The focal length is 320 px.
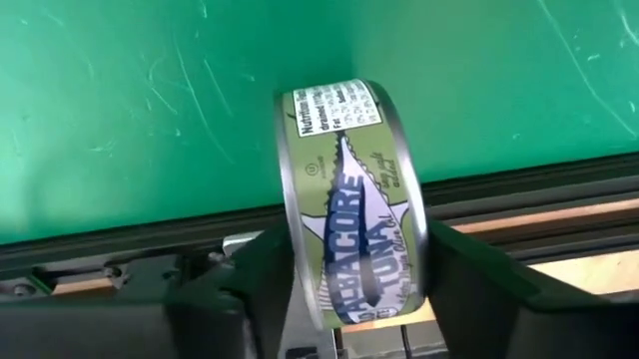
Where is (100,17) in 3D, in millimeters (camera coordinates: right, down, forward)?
(-77, -57, 113)

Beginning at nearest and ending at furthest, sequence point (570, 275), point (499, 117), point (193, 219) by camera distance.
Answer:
point (499, 117), point (193, 219), point (570, 275)

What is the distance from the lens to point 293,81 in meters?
0.14

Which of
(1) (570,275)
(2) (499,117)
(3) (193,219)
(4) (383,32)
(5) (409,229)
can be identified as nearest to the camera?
(5) (409,229)

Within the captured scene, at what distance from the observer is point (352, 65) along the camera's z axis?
133mm

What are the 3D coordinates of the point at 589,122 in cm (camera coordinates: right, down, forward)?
(13.7, -2.9, 16.3)

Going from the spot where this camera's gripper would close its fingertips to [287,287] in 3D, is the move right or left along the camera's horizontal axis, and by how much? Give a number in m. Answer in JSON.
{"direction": "left", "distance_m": 0.020}

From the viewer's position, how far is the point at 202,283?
0.06 meters

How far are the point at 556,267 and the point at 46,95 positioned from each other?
318mm

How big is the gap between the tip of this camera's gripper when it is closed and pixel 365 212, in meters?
0.03

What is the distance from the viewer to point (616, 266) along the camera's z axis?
9.65 inches

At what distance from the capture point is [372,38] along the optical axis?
12.7cm

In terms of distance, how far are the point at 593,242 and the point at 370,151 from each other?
214 mm

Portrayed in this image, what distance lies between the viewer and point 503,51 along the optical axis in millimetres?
135

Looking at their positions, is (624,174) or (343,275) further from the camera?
(624,174)

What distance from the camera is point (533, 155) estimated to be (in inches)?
6.83

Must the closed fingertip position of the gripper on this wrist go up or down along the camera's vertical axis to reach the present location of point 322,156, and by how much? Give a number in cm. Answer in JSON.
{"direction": "up", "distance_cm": 2.4}

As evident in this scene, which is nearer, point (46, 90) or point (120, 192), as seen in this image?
point (46, 90)

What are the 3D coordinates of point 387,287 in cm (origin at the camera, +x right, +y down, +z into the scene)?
(1.9, 2.9, 8.7)

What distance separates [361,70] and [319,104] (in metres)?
0.05

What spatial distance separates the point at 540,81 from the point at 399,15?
0.248 feet

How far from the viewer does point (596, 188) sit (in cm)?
17.7

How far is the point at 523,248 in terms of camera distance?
0.21 metres

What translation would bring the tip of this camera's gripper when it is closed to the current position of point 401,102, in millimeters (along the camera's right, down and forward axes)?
(27, -53, 38)

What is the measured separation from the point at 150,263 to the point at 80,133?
0.07 meters

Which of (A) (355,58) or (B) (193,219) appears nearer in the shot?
(A) (355,58)

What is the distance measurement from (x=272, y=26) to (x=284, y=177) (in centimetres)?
6.7
